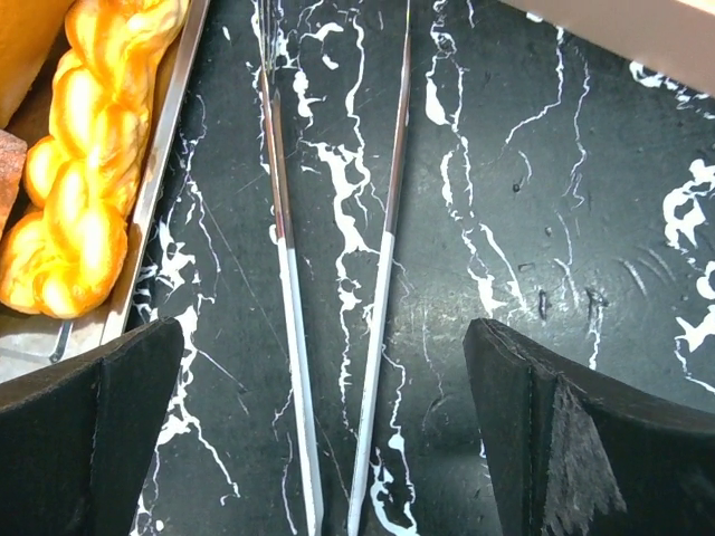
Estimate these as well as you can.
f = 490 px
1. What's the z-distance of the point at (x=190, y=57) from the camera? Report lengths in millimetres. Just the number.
270
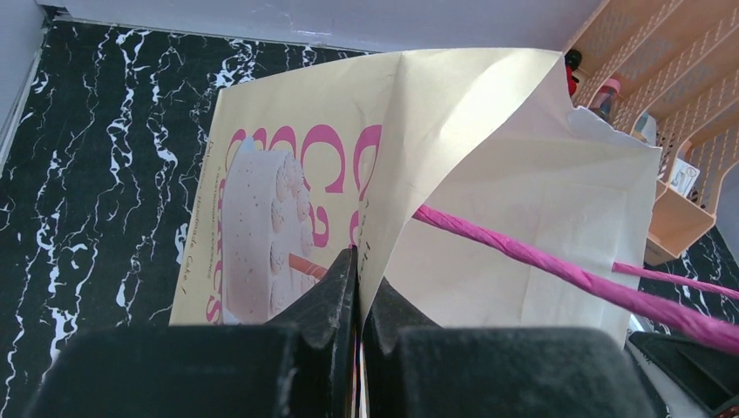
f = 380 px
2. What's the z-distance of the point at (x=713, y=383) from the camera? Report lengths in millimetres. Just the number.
322
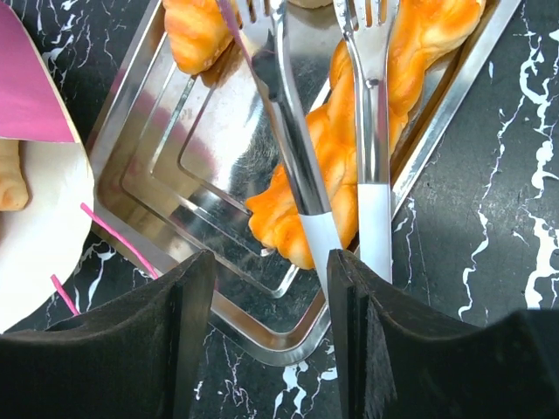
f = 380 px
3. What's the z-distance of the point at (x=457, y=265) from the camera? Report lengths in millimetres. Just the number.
234
